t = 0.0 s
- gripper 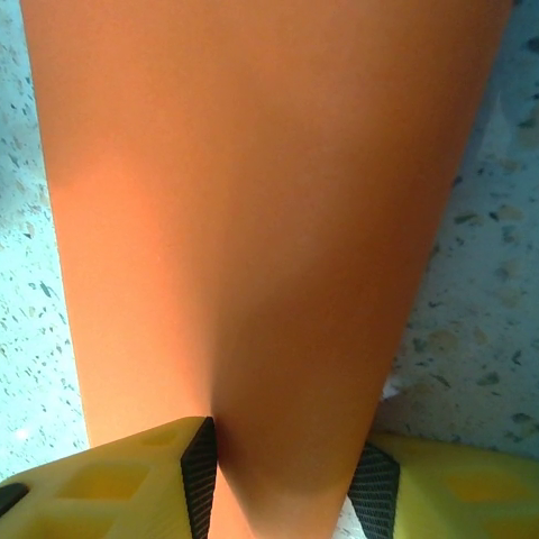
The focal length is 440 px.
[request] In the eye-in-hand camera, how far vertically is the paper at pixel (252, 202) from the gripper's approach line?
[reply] 5.1 centimeters up
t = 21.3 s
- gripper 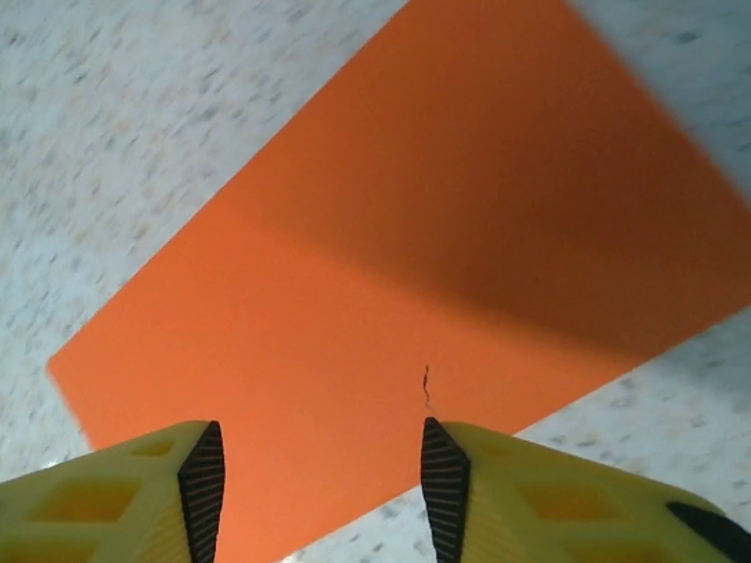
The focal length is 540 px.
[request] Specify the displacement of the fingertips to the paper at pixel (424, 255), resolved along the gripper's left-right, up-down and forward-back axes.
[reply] 2.5 centimeters right, 1.3 centimeters up, 4.8 centimeters forward
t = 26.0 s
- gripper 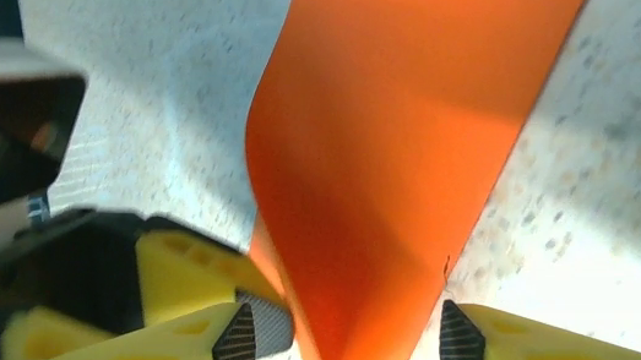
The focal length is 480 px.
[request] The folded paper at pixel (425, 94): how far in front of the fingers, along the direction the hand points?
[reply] 6.0 centimeters
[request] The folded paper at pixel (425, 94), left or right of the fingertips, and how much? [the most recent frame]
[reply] 2.2 centimeters right
